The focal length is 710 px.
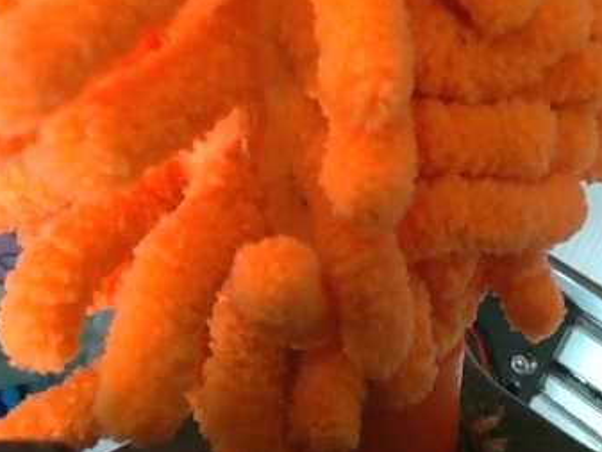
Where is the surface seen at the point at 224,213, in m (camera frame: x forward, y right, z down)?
(0.070, -0.007, -0.001)

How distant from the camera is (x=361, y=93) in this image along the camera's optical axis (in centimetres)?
6.1

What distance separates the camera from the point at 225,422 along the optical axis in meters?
0.070

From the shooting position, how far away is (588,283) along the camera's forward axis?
319 mm

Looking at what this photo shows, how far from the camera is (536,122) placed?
0.074m

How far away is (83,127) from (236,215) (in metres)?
0.016

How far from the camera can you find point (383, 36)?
0.202 feet

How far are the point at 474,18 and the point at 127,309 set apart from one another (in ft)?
0.142

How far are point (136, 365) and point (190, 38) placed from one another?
0.030 meters

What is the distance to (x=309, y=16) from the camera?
6.5 cm

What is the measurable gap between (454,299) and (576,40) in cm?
3.1

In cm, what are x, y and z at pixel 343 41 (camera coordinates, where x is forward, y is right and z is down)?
(6.2, 0.4, -1.6)

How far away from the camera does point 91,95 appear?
0.063 metres

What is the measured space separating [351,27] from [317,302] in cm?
2.5

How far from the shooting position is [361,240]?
0.067 metres

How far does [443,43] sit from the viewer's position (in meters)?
0.070

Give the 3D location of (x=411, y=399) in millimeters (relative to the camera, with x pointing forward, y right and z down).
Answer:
(76, 12, 19)
